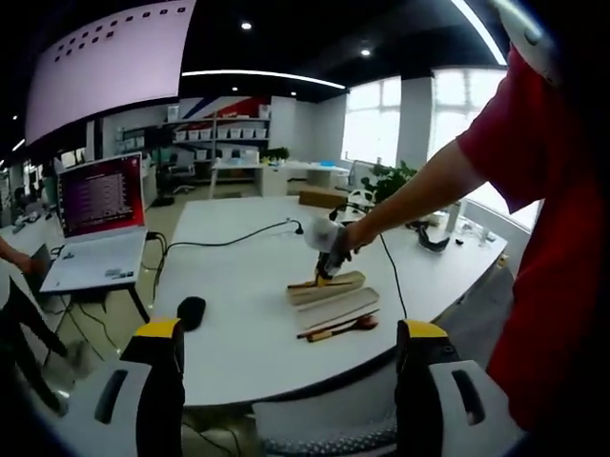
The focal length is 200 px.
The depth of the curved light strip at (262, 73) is 3.5 m.
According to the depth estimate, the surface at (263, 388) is 0.3 m from the camera.
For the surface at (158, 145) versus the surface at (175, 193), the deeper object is the surface at (175, 193).
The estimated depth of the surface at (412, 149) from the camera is 2.6 m.
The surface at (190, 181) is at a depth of 4.8 m.
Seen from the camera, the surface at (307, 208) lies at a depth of 1.2 m.
